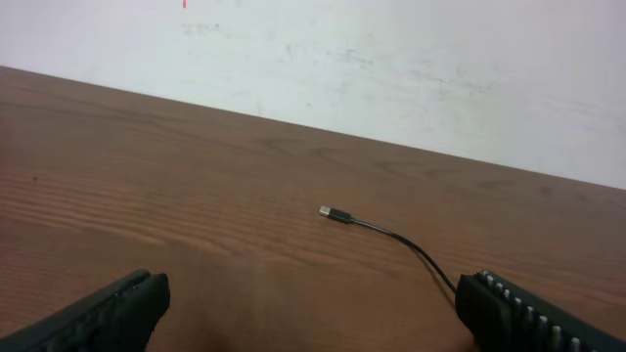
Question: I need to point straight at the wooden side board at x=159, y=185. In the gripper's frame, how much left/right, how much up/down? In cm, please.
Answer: left 18.5 centimeters / down 10.3 centimeters

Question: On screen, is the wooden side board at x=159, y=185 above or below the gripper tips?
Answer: above

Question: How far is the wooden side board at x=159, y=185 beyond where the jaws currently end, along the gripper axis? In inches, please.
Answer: 10.4 inches

